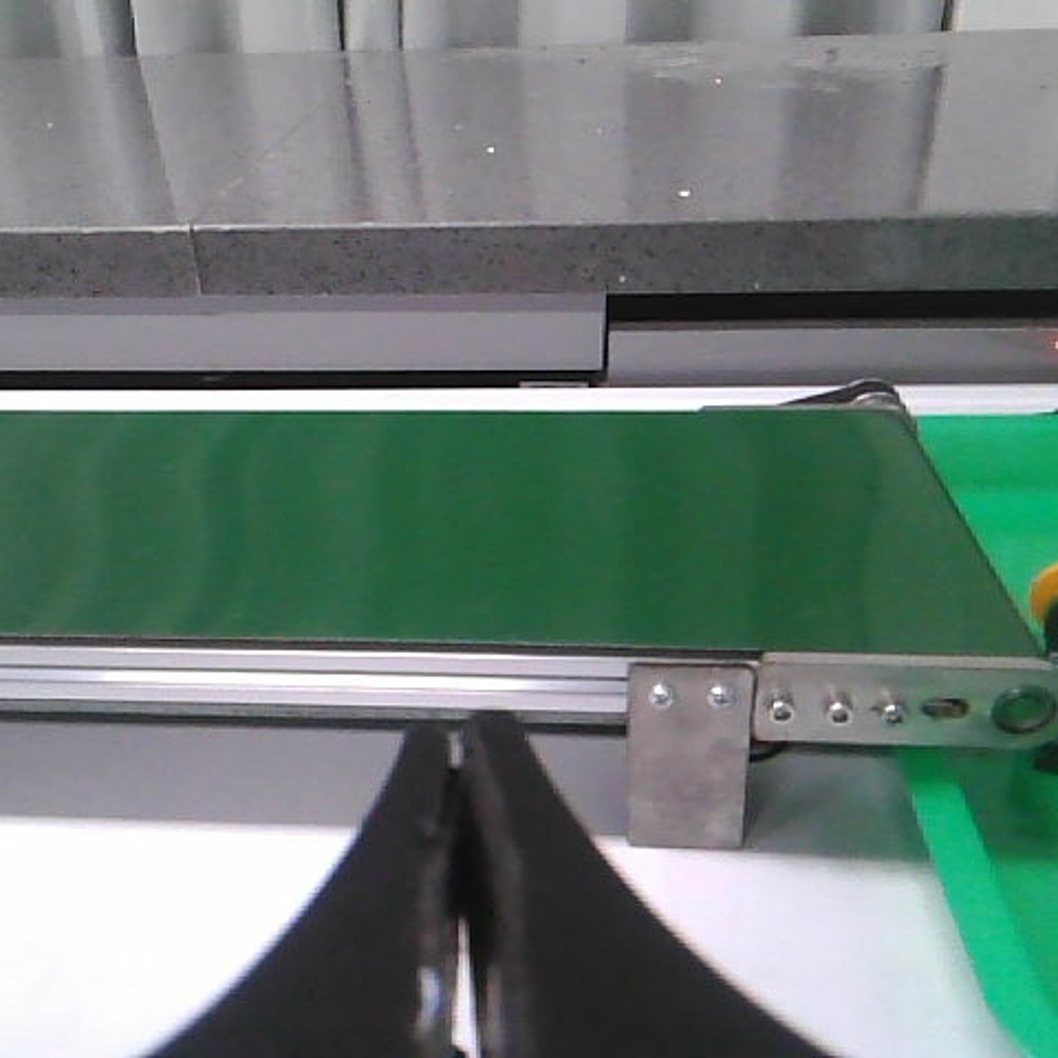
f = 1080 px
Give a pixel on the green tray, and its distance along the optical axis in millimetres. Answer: column 1043, row 929, 298 millimeters
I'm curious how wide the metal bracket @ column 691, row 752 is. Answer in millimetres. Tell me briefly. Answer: Best guess: 34 millimeters.
